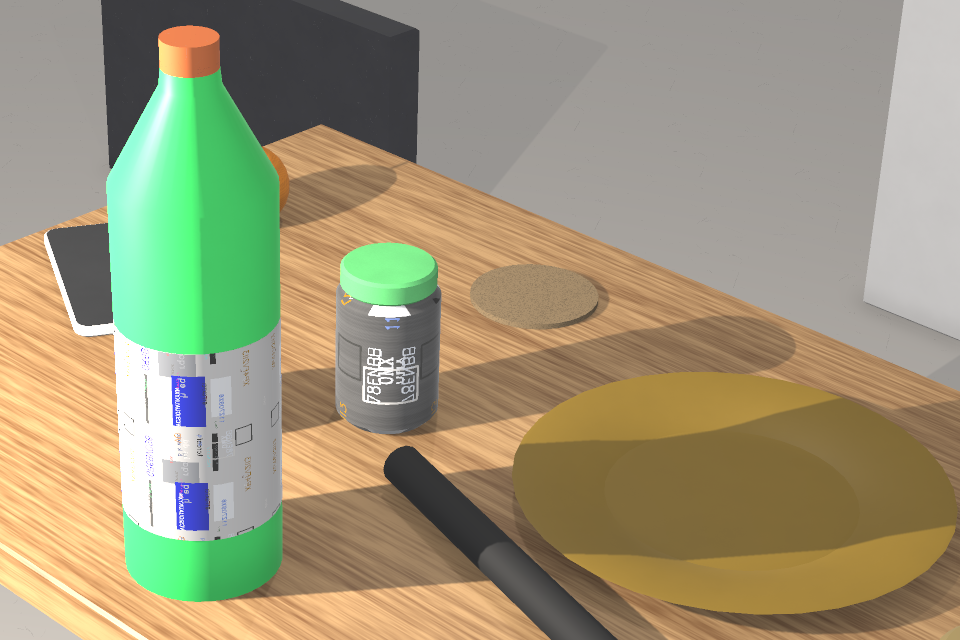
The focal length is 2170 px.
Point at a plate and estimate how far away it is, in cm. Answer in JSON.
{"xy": [734, 493], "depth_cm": 129.4}
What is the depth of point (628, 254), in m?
1.58
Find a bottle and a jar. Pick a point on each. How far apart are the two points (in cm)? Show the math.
Bottle: at (197, 335), depth ≈ 110.7 cm
Jar: at (387, 338), depth ≈ 130.7 cm
Offset in the image plane ≈ 8.8 cm
Depth offset = 130.7 - 110.7 = 20.0 cm
Distance = √(offset in the image plane² + depth offset²) = √(8.8² + 20.0²) = 21.9 cm
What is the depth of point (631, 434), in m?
1.34
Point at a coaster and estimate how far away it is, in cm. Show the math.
Position in the image: (534, 296)
Edges: (470, 296), (597, 296)
Span in the image = 597 - 470 = 127 px
True span ≈ 8.8 cm
Depth = focal length · true span / span in the image = 2170 · 8.8 / 127 = 150.4 cm
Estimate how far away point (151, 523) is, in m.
1.17
